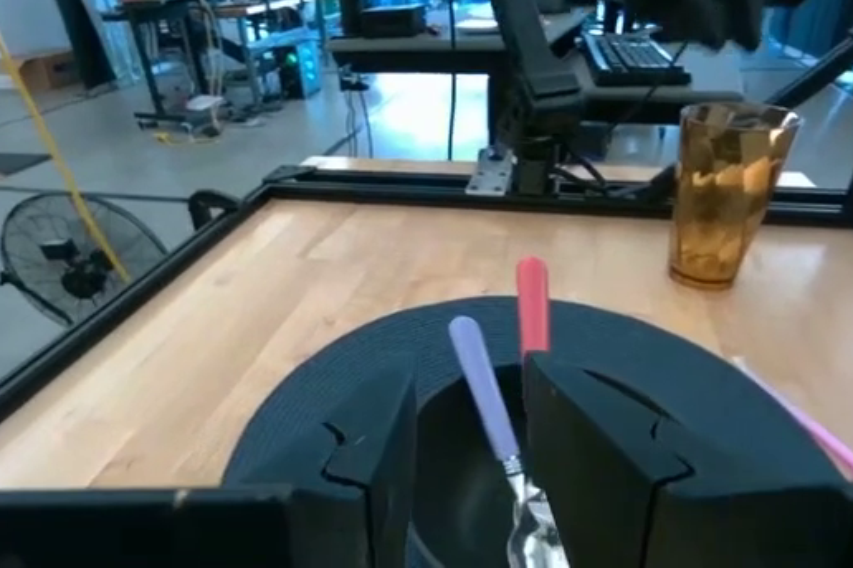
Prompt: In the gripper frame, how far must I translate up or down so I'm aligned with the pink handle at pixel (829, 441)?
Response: down by 0.164m

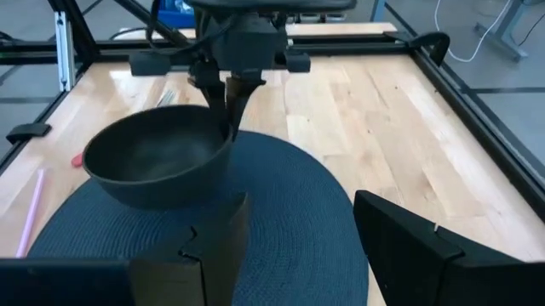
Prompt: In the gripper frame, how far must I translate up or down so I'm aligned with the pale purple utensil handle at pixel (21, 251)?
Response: down by 0.157m

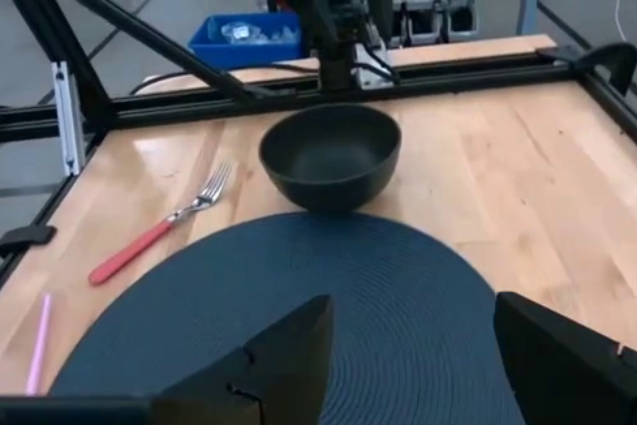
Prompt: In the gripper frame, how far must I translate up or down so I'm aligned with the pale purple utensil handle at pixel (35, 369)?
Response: down by 0.175m

